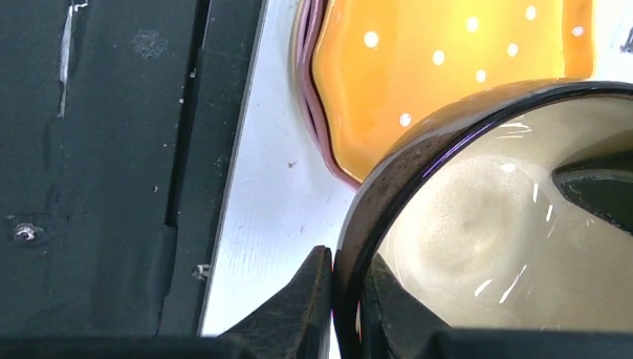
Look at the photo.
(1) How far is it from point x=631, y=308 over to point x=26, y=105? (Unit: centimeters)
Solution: About 30.3 cm apart.
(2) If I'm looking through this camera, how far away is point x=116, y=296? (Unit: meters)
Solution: Roughly 0.310 m.
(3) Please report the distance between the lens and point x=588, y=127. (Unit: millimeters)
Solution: Approximately 139 mm.
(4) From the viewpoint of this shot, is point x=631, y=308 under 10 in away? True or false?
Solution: True
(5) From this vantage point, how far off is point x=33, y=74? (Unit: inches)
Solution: Point x=33, y=74 sits about 10.0 in away.
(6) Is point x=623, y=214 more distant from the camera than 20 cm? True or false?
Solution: False
